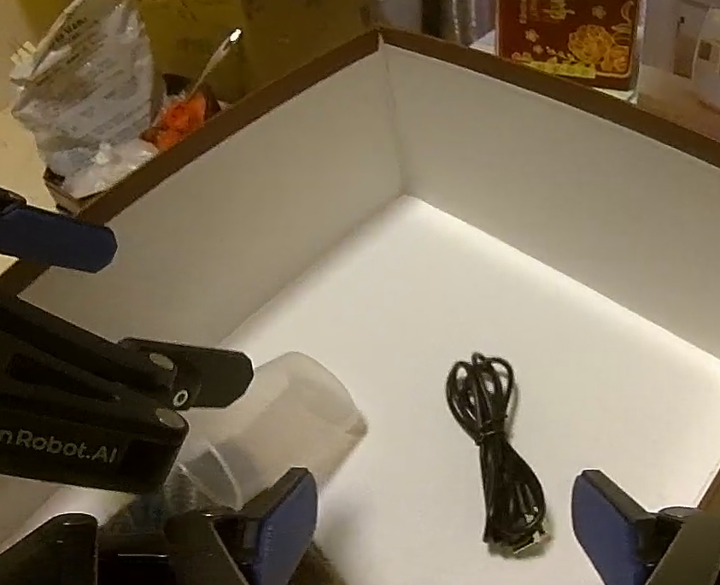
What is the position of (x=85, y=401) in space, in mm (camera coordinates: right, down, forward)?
(-55, 21, 118)

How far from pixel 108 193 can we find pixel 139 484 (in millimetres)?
160

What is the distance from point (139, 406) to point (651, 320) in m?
0.253

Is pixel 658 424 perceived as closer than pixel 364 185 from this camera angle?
Yes

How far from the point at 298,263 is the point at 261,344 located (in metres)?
0.051

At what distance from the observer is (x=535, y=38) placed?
1.408ft

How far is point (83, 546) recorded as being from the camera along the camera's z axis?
3.17 inches

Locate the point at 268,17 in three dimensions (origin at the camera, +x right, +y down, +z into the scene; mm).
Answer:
(-160, -453, 988)

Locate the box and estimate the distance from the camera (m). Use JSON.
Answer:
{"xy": [617, 106], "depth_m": 0.239}

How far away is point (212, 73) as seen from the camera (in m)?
1.018

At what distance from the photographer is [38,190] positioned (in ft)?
3.398

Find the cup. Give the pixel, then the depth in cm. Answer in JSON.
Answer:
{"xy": [310, 413], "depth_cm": 29.5}

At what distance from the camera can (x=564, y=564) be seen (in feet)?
0.749

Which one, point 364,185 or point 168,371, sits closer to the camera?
point 168,371

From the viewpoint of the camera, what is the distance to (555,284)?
323 millimetres

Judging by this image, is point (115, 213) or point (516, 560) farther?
point (115, 213)

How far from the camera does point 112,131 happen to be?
941mm

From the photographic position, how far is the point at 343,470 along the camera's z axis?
0.277 metres

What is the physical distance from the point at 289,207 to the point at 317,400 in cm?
9.9

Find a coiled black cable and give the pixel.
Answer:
[498,456]
